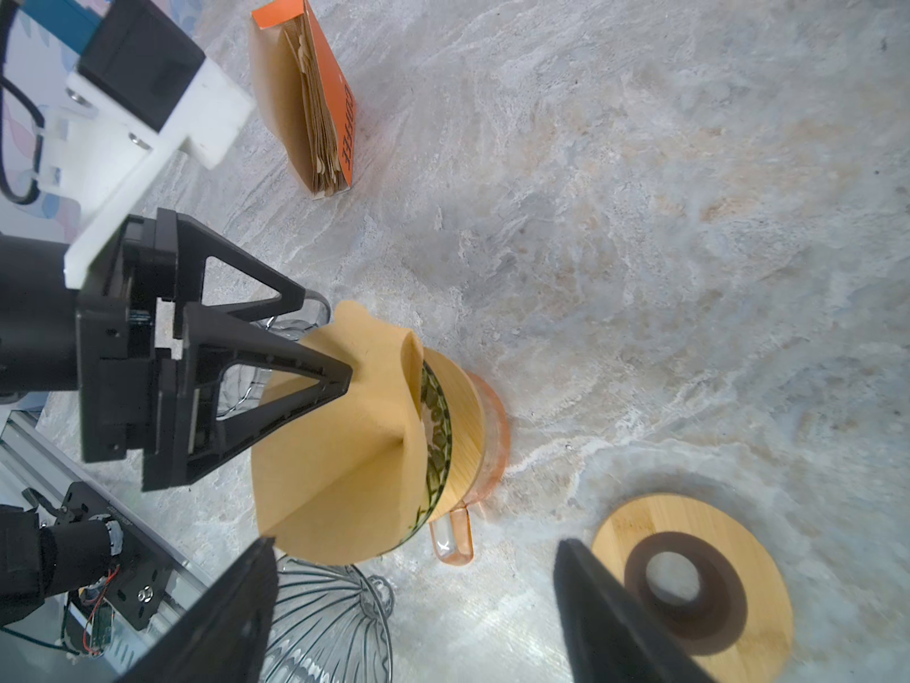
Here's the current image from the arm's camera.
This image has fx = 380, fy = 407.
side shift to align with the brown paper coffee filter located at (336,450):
Left: 0.038 meters.
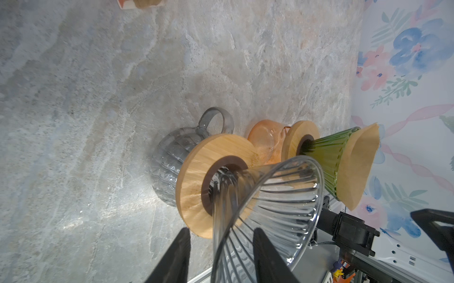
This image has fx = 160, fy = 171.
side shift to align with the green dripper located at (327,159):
Right: 0.133 meters.
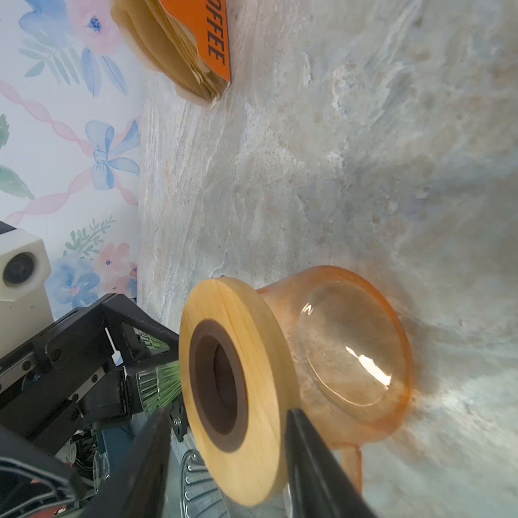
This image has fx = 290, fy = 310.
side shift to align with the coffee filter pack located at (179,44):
Left: 0.044 meters.
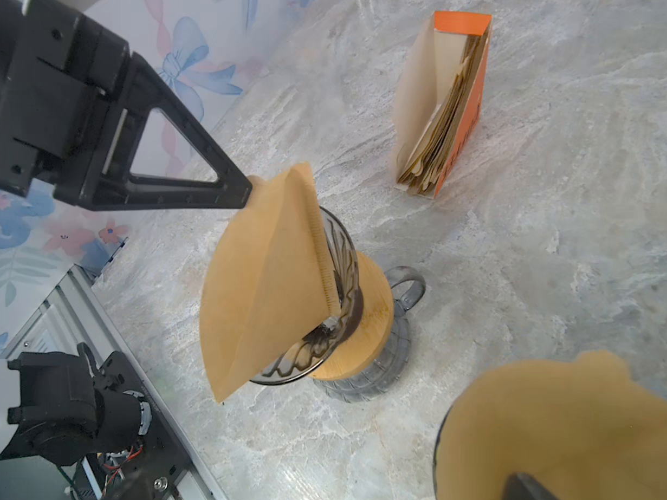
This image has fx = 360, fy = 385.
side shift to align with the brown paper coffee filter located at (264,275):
Left: 0.030 meters.
